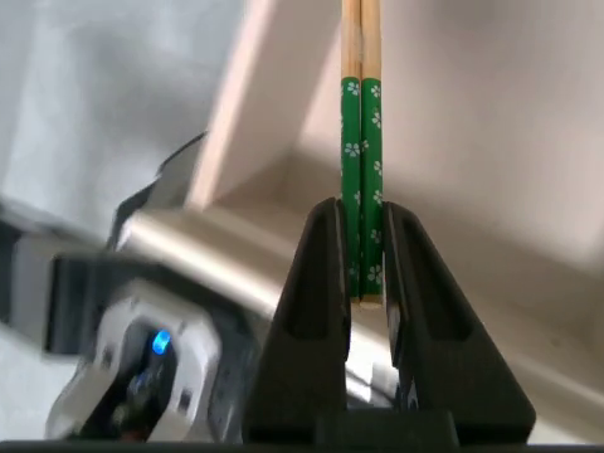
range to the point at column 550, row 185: 35.7 centimetres
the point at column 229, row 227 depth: 33.6 centimetres
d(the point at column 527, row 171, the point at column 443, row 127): 8.7 centimetres
